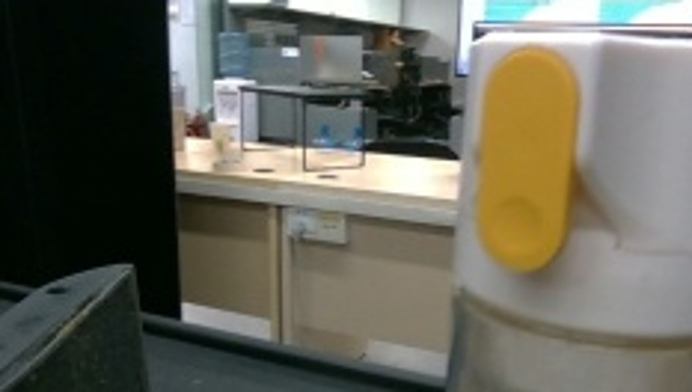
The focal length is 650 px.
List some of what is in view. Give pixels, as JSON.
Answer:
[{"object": "shaker", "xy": [601, 334]}]

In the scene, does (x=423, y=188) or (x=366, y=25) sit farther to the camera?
(x=366, y=25)

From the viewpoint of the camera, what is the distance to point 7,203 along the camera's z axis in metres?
1.229

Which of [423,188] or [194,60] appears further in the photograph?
[194,60]

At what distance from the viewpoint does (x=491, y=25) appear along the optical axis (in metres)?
4.036

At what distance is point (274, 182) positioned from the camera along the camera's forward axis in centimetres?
164.0

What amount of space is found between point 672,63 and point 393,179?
5.113 feet

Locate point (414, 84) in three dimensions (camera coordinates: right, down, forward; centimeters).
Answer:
(56.8, -90.3, 534.6)

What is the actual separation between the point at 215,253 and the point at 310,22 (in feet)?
11.562

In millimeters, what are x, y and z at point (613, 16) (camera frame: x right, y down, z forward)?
(1554, -1040, 3735)

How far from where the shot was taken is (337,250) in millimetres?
1604

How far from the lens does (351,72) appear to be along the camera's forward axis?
458.7cm

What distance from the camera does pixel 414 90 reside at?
5.285 meters

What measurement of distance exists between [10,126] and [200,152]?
3.087 feet

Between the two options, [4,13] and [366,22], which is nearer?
[4,13]

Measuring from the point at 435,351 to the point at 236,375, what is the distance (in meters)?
1.341

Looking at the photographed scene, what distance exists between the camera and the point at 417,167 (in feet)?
5.967

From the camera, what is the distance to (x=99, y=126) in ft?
4.133
